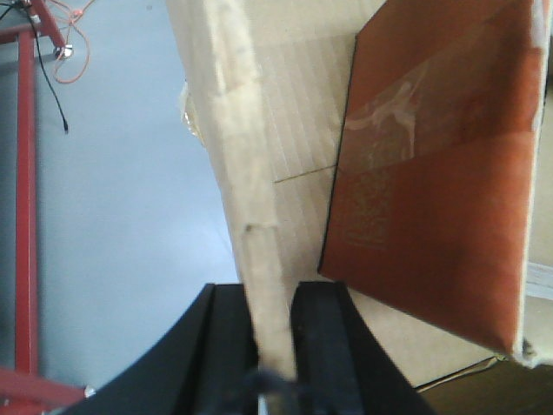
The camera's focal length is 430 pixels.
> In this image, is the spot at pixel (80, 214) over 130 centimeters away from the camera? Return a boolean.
false
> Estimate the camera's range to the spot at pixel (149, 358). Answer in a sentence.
It's about 7.9 centimeters away.
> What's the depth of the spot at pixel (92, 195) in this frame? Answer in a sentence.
It's roughly 105.2 centimeters from the lens.
